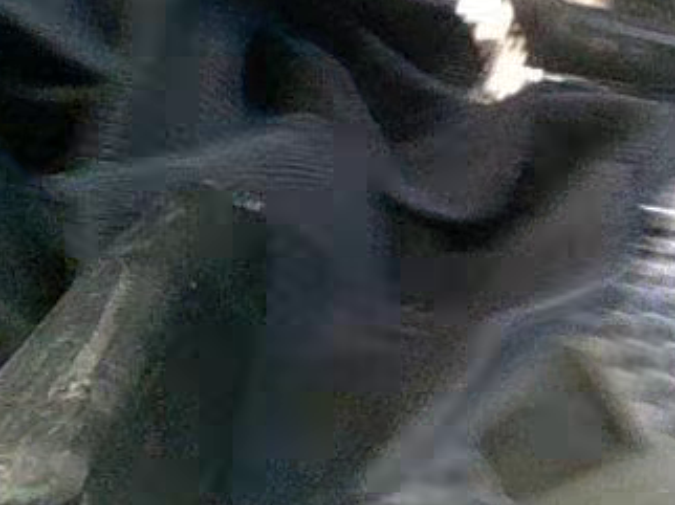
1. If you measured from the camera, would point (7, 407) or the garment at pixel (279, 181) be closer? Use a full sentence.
Looking at point (7, 407) and the garment at pixel (279, 181), the camera sits closer to point (7, 407).
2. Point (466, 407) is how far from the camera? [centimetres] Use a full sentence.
The distance from the camera to point (466, 407) is 9.5 centimetres.
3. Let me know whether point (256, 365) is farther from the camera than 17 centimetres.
no
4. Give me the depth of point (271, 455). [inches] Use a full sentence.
From the viewpoint of this photo, point (271, 455) is 3.8 inches away.
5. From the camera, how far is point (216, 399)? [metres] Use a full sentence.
From where the picture was taken, point (216, 399) is about 0.086 metres away.
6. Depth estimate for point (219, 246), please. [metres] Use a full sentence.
The depth of point (219, 246) is 0.086 metres.
